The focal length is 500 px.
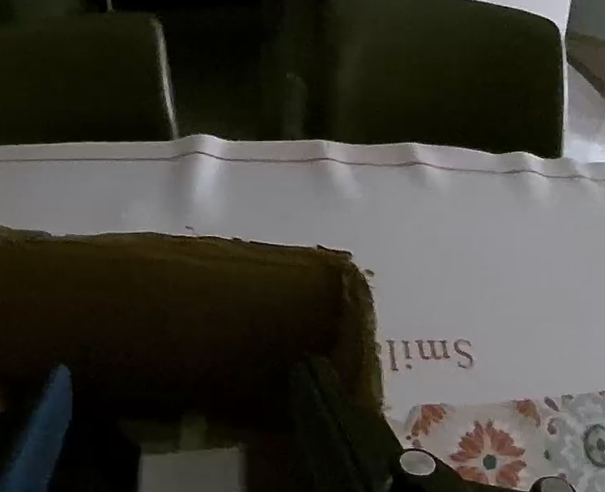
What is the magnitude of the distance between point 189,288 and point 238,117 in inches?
58.59

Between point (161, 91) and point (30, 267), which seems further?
point (161, 91)

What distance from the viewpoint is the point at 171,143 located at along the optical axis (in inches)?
19.51

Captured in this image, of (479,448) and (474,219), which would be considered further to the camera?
(474,219)

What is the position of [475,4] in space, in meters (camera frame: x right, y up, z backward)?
(0.258, 0.325, -0.613)

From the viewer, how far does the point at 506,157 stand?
50.7 cm

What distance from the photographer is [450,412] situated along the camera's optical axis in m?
0.30

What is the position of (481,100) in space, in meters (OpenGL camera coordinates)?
(0.256, 0.193, -0.643)

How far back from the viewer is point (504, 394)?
1.013 feet

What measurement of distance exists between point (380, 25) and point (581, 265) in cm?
40.2

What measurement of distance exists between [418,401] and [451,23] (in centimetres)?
52.1

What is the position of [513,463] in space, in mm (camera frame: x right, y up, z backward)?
(138, -131, -272)

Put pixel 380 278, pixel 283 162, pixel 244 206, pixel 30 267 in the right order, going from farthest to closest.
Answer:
1. pixel 283 162
2. pixel 244 206
3. pixel 380 278
4. pixel 30 267

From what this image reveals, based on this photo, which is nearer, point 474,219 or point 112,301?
point 112,301

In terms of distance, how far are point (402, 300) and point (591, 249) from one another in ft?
0.70

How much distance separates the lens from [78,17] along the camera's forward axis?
50.5 cm

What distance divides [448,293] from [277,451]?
18.3 cm

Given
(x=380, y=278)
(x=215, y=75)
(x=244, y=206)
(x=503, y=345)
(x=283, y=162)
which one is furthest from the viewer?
(x=215, y=75)

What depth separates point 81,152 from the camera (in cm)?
48.2

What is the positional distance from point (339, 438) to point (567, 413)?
0.940 ft

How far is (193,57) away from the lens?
143.0cm

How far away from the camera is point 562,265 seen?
0.40 m

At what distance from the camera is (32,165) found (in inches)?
18.23
